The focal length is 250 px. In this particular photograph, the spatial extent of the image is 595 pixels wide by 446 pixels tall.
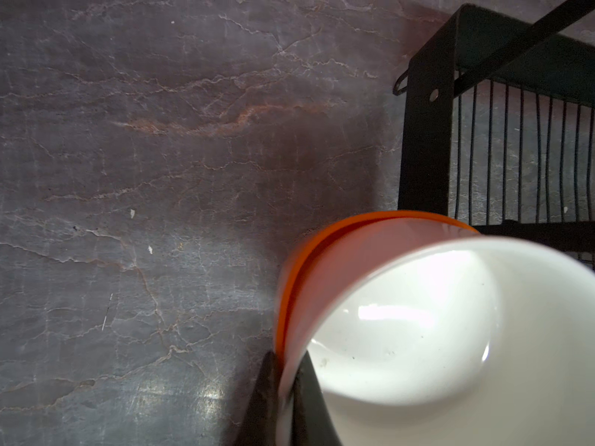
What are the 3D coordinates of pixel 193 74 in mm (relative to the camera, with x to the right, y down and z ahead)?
(-86, -114, 201)

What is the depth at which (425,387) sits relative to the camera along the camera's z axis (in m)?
0.113

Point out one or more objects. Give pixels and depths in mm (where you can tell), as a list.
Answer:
- plain white bowl (472, 329): 111 mm
- orange bowl (317, 246)

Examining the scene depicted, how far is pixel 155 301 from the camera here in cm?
18.4

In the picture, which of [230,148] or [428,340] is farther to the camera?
[230,148]

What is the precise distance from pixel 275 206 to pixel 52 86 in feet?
0.609

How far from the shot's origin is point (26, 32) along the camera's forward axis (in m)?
0.174

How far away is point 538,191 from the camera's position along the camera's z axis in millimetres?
264

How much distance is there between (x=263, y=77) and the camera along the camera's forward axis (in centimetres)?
21.4

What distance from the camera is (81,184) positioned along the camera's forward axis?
177 mm

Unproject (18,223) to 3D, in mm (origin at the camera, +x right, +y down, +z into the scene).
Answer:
(-197, 0, 166)

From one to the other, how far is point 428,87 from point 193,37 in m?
0.191

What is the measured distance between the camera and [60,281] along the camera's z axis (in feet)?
0.559

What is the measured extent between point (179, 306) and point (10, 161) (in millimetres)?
153

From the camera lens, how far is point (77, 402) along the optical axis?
0.554ft

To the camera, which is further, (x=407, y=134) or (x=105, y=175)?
(x=407, y=134)

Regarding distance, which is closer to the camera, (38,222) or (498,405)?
(498,405)

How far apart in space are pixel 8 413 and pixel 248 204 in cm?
20.9
